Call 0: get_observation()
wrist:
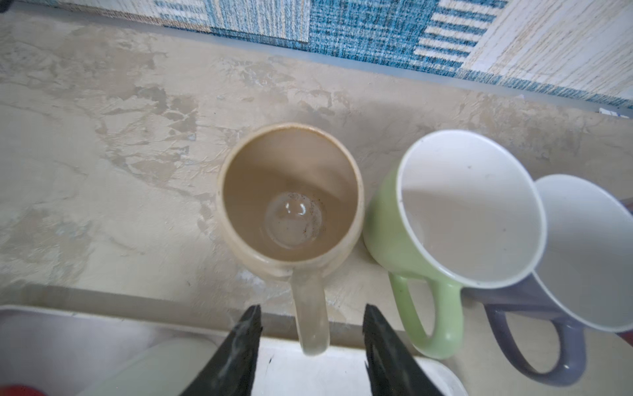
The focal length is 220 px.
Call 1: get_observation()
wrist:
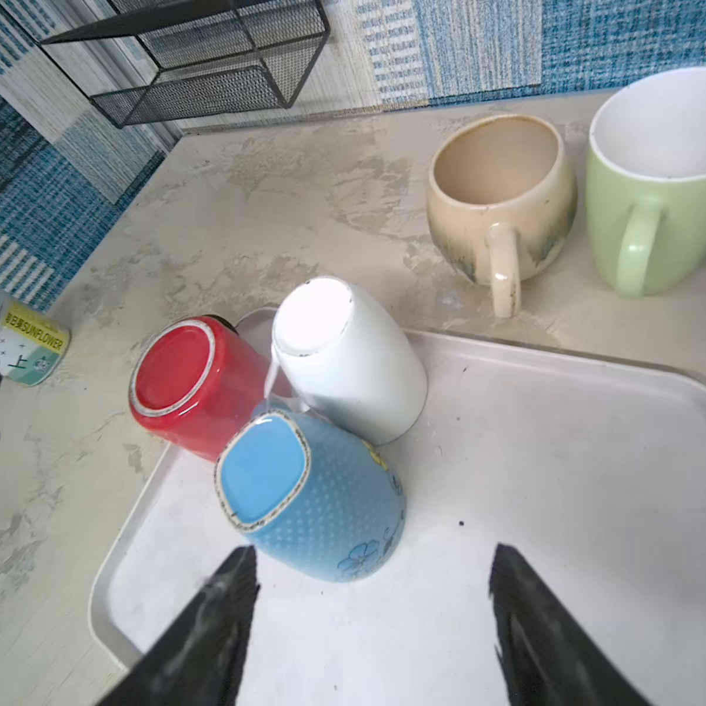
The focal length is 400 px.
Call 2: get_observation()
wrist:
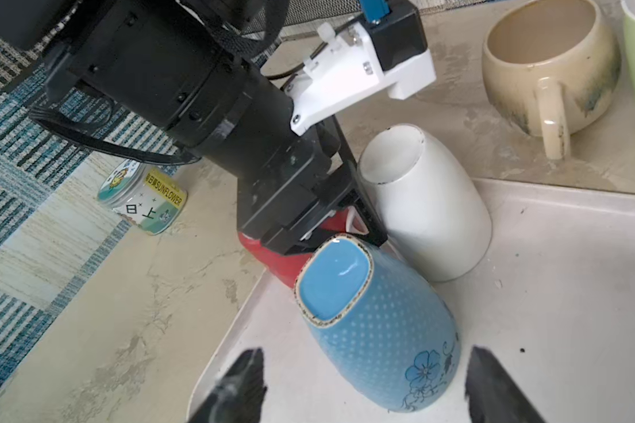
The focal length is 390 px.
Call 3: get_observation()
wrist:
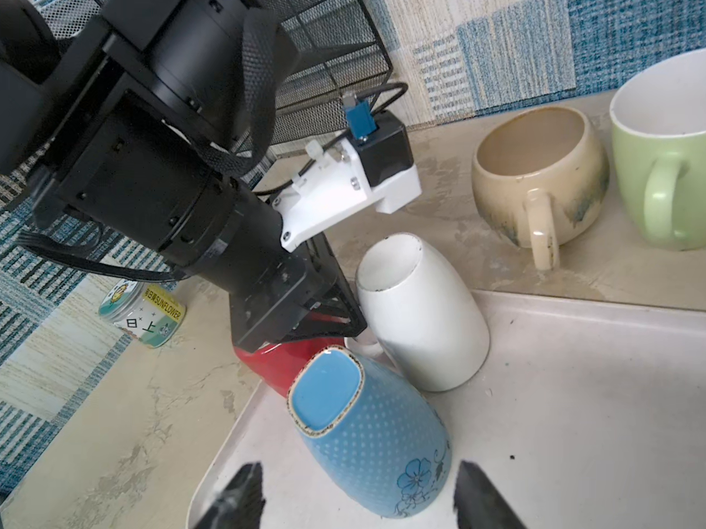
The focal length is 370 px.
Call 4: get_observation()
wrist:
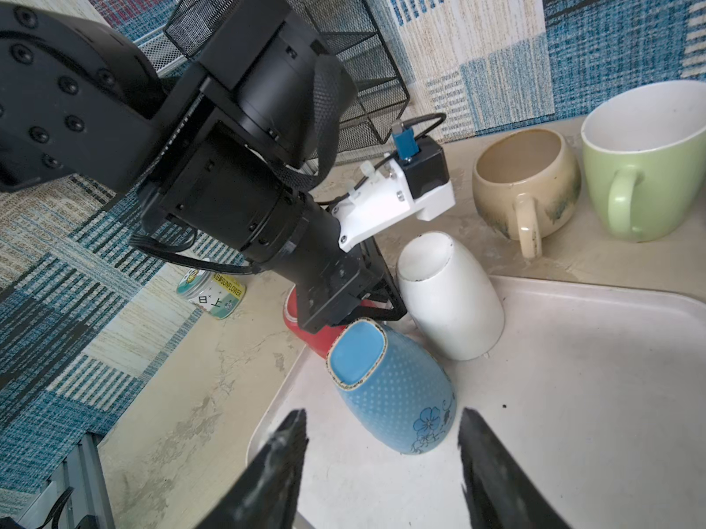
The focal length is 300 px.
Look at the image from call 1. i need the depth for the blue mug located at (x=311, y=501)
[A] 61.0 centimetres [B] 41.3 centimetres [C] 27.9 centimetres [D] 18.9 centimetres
[D]
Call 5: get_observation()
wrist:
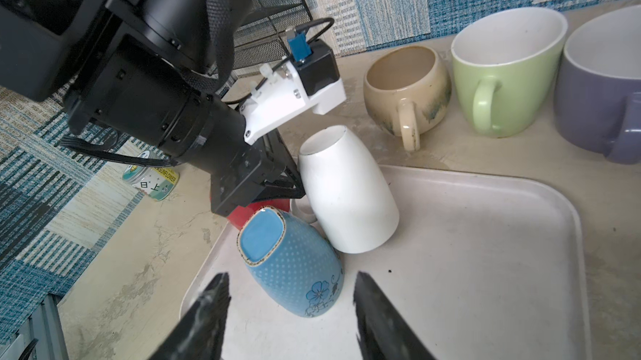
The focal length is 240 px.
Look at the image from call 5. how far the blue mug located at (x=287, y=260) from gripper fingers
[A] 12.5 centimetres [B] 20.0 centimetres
[A]
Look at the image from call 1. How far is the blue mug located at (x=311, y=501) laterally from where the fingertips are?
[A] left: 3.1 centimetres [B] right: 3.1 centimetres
[A]
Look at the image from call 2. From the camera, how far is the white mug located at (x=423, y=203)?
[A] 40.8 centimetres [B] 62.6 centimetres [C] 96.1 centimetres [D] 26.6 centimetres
[D]
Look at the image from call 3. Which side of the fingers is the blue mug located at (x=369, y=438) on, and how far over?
Right: 0.5 centimetres
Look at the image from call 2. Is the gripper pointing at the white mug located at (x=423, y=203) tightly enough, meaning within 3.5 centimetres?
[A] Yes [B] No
[B]
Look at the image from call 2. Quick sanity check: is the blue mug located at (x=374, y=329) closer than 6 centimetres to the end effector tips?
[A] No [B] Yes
[A]
